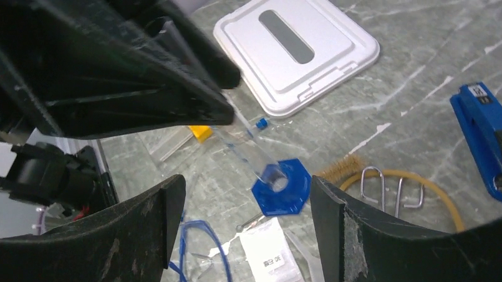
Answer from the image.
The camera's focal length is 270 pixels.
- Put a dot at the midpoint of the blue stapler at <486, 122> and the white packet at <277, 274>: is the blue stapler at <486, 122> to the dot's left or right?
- right
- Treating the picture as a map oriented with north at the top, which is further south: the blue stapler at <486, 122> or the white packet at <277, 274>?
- the white packet
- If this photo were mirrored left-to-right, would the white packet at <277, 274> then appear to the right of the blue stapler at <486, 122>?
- yes
